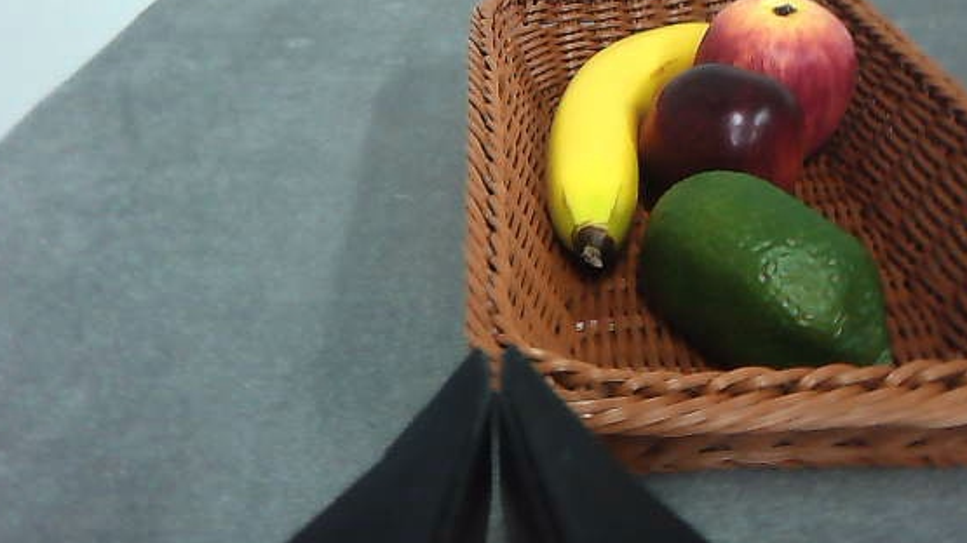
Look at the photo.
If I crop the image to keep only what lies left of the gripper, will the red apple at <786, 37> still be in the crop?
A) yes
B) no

B

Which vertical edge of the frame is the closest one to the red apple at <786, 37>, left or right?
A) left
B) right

B

